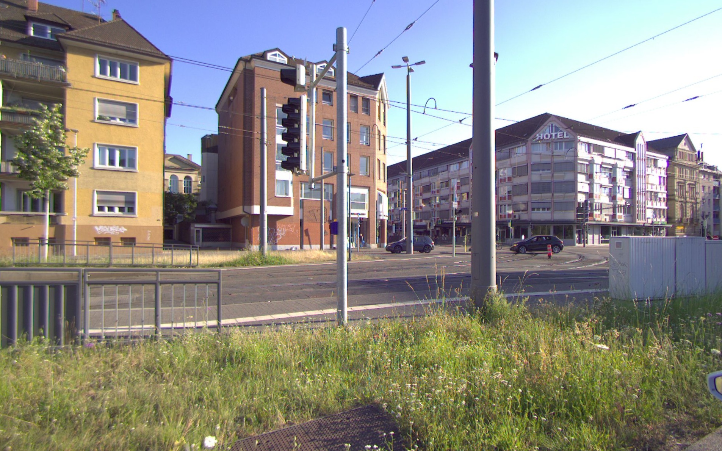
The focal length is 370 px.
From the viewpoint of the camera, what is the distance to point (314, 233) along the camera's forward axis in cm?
3784

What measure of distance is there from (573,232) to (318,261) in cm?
5382

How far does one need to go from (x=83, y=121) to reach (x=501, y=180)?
57959 mm

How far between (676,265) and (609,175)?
67.7 meters

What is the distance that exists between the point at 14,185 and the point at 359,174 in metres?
28.5

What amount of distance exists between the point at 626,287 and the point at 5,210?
112 ft

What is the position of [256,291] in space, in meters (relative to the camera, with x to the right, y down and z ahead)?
(-2.54, 1.54, 9.02)

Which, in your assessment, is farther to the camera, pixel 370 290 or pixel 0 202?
pixel 0 202

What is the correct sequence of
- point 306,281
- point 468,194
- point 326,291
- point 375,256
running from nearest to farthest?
point 468,194
point 326,291
point 306,281
point 375,256

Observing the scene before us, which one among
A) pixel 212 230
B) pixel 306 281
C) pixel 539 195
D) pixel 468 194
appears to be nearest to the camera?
pixel 468 194

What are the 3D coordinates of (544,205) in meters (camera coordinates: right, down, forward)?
(32.92, -3.48, 66.62)

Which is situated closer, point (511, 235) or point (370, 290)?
point (370, 290)

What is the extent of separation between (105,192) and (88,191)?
3.46 ft

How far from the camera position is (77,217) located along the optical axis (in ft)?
89.4

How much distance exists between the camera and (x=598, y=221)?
2426 inches

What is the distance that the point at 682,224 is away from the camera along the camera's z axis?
76962 millimetres

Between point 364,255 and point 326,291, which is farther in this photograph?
point 364,255

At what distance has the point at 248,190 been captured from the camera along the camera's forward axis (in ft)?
114

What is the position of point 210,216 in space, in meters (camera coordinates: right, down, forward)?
(-19.78, -1.09, 49.01)

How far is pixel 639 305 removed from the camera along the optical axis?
6352mm

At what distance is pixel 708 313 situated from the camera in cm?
493

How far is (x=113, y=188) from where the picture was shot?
93.1 feet

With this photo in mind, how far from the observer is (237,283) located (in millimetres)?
10366
